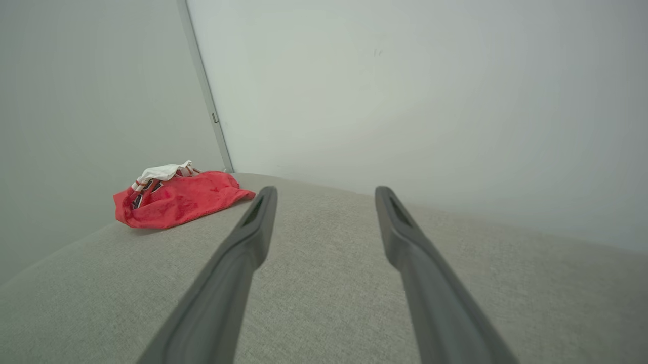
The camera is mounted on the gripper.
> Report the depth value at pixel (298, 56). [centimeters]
64.9
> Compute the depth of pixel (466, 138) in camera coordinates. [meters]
0.497
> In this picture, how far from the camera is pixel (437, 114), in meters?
0.510
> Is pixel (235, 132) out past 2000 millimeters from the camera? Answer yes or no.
No.
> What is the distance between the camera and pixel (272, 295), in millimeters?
261
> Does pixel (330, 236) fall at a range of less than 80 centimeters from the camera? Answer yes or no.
Yes.
